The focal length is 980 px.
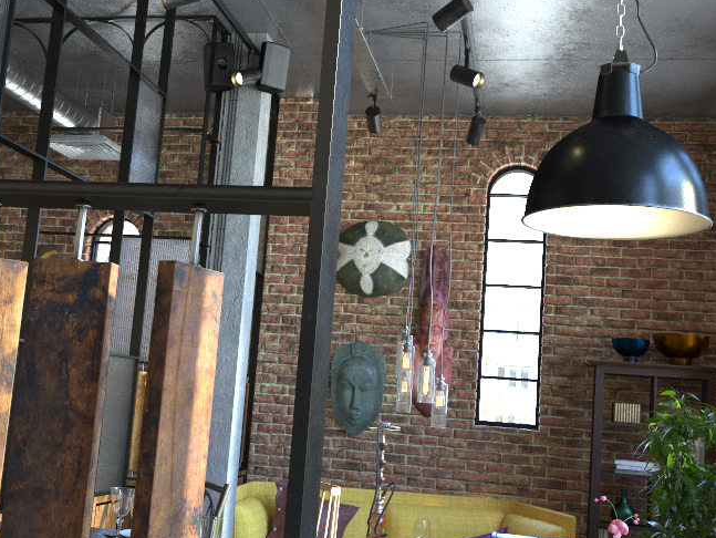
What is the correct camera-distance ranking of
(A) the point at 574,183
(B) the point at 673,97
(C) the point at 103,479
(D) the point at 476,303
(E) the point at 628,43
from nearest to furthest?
(A) the point at 574,183, (C) the point at 103,479, (E) the point at 628,43, (B) the point at 673,97, (D) the point at 476,303

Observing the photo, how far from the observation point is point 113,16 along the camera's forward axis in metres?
5.36

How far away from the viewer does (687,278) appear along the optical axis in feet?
20.9

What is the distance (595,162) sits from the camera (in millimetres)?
2679

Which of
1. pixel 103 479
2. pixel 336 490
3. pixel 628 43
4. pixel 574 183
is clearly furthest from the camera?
pixel 628 43

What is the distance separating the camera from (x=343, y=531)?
5.95 meters

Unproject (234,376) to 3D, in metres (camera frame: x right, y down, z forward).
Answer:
(-0.66, 0.58, 5.22)

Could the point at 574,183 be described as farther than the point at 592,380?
No

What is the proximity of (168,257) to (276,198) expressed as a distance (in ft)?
15.0

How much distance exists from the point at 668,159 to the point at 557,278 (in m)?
3.87

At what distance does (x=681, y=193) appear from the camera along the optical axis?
8.71 feet

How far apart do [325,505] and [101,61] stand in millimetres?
3107

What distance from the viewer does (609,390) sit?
250 inches

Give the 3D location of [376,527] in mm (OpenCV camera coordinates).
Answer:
(92, 1258, 4785)

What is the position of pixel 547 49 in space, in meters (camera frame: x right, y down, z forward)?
(1.05, -1.23, 5.48)

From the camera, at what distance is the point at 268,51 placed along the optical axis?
527cm

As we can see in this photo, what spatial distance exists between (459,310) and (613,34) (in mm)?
2153

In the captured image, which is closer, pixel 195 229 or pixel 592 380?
pixel 195 229

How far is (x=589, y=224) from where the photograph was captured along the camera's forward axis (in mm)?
3124

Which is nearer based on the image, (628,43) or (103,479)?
(103,479)

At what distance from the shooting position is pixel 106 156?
22.2ft

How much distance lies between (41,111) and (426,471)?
3843mm

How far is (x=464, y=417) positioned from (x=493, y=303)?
2.62 ft
